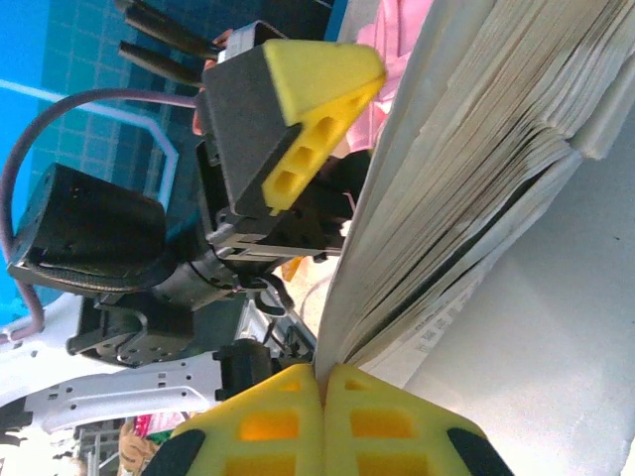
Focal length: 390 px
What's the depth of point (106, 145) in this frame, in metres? I'd estimate 0.624 metres.
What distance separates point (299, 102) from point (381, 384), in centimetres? ~8.6 centimetres
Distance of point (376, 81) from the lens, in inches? It's about 5.0 inches away.
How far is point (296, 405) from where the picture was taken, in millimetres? It's about 71 millimetres away.
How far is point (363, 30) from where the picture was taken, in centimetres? Roughly 48.3 centimetres.
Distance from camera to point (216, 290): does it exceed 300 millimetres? No.
